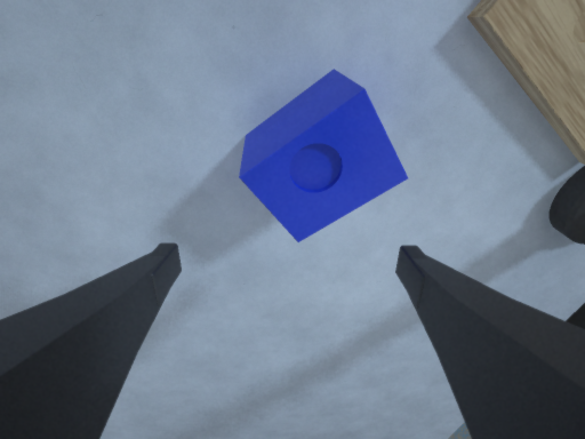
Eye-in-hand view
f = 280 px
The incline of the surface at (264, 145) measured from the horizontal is 90°.
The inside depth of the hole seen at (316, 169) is 0.4 centimeters.
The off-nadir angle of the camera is 35°.
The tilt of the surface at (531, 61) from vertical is 90°.
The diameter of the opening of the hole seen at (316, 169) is 2.7 centimeters.
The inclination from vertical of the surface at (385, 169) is 90°.
